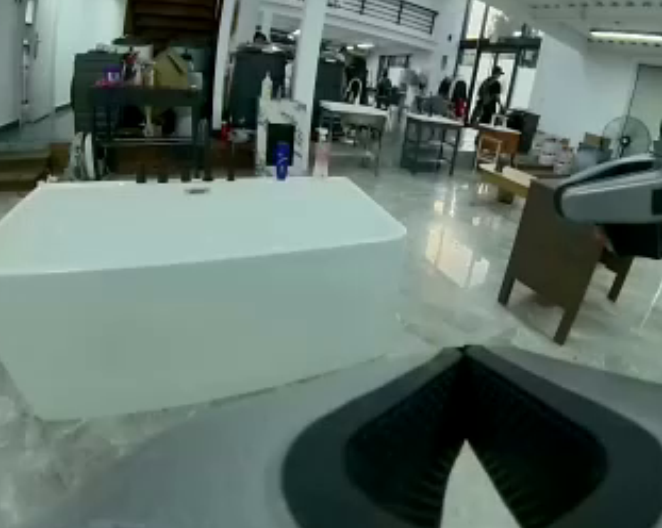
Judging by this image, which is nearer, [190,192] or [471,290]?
[190,192]

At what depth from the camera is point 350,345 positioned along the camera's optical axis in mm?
1340

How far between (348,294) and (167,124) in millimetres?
3400

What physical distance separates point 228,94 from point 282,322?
3427 mm

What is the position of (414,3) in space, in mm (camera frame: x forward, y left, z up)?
(4787, -1231, 4961)

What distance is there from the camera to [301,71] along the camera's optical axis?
3272mm

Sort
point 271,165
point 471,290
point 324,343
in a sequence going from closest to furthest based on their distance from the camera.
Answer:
point 324,343, point 471,290, point 271,165

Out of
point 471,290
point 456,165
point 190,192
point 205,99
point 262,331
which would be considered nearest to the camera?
point 262,331

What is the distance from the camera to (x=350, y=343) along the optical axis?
1.34 metres

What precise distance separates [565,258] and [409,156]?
3.37m

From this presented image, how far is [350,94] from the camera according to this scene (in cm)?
396.5

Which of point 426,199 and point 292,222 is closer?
point 292,222

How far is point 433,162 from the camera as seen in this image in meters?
4.45

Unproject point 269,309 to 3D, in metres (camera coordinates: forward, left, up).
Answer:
(1.122, 0.202, -0.150)

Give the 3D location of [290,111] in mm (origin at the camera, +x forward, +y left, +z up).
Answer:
(3096, 472, 1479)

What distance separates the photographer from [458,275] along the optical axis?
6.534 feet

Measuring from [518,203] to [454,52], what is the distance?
330.6 centimetres

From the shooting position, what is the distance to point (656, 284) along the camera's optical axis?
1.76m

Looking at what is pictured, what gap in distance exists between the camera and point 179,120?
3.42 m

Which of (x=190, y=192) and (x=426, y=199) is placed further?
(x=426, y=199)

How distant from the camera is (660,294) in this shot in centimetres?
163.0

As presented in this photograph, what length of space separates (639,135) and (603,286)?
3403mm

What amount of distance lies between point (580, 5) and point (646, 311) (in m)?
4.42
